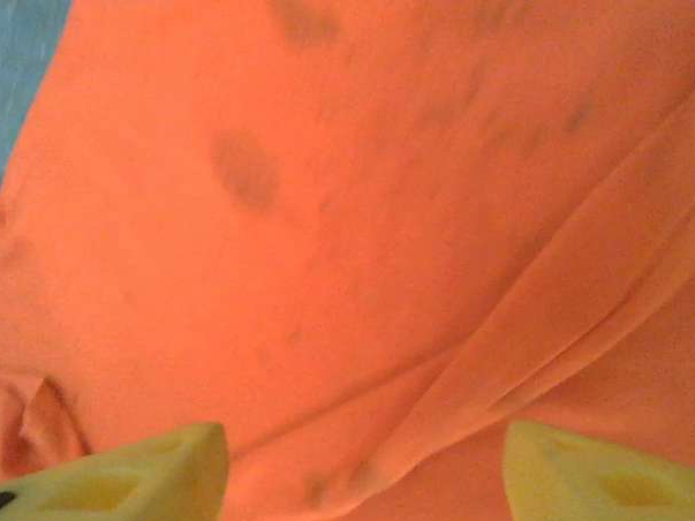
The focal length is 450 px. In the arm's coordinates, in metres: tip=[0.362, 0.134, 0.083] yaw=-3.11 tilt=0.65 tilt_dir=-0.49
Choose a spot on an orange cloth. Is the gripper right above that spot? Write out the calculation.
Orange cloth: pixel (360, 235)
Where the gripper would land: (471, 358)
Offset right in the image ≈ -0.042 m
Offset up in the image ≈ 0.038 m
Image right, in the arm's axes = (cos(yaw), sin(yaw)) = (cos(-3.11), sin(-3.11)) = (-1.000, -0.032)
Image up, in the arm's axes = (-sin(yaw), cos(yaw)) = (0.032, -1.000)
Move = offset right × image right + offset up × image up = -0.042 × (-1.000, -0.032) + 0.038 × (0.032, -1.000) = (0.043, -0.037) m
Goal = tip + move = (0.362, 0.134) + (0.043, -0.037) = (0.405, 0.097) m
Length of the move = √(0.043² + (-0.037)²) = 0.057 m
Lined up (within 0.02 m)? 0.057 ≥ 0.02, so no
